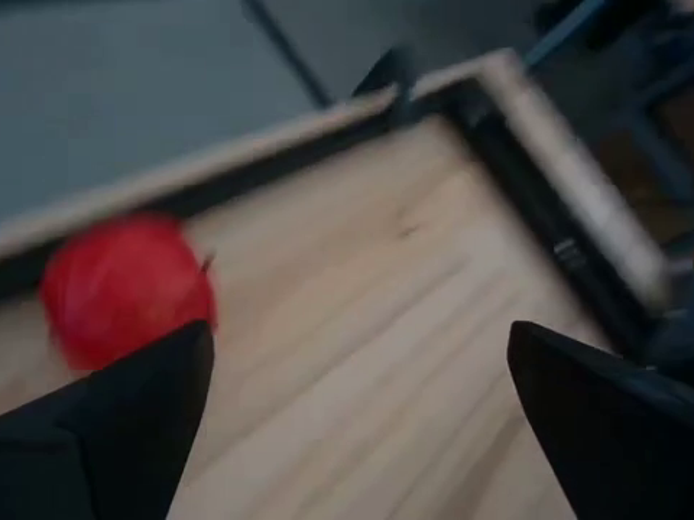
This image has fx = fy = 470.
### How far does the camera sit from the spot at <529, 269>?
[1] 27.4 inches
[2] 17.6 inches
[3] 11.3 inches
2

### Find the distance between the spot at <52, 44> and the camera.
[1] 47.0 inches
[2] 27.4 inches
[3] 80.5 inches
1

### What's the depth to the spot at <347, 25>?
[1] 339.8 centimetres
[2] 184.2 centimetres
2

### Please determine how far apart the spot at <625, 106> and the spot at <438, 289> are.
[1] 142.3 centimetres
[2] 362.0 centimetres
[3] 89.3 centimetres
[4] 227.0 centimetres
4

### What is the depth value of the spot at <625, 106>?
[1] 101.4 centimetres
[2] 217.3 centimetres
2

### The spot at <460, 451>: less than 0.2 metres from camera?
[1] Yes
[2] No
2

